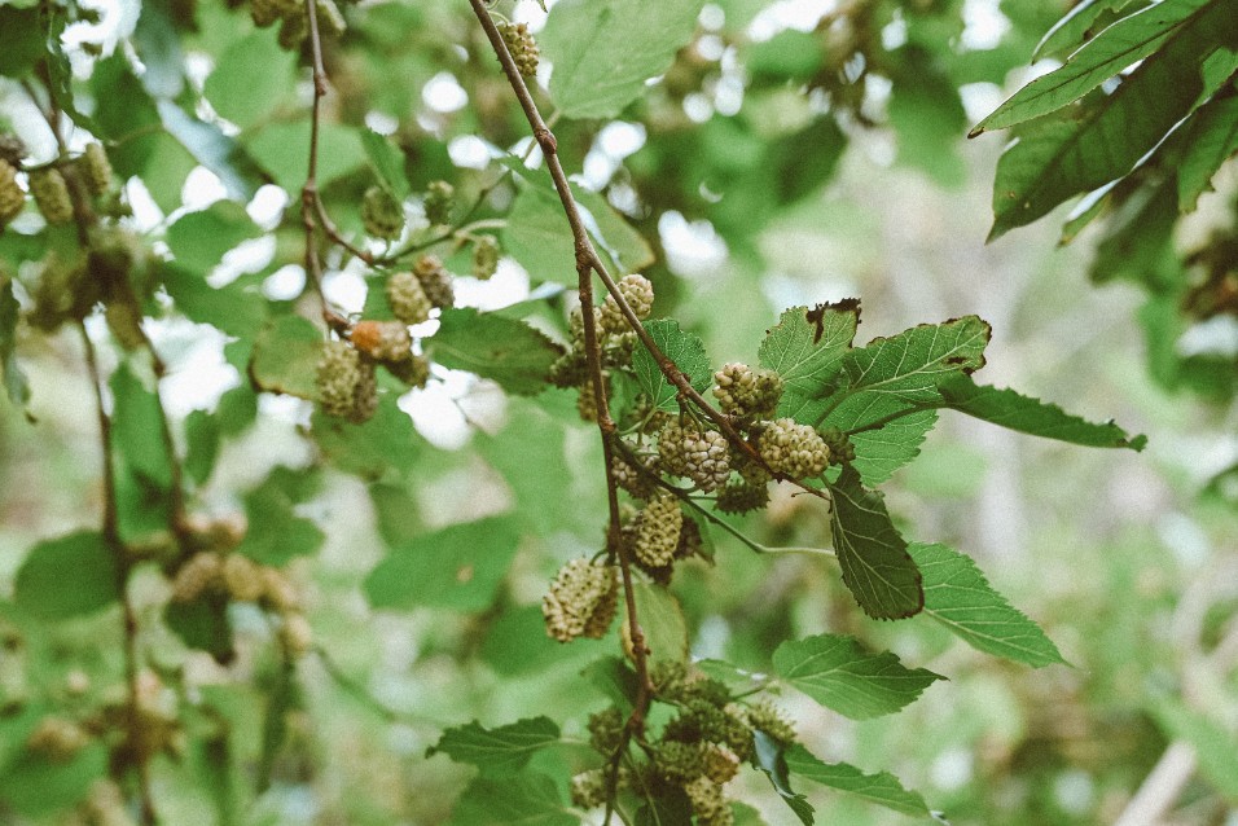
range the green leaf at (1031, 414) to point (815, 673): 9 centimetres
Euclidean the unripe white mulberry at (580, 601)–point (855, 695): 7 centimetres
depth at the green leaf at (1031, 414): 22 centimetres
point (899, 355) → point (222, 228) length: 22 centimetres
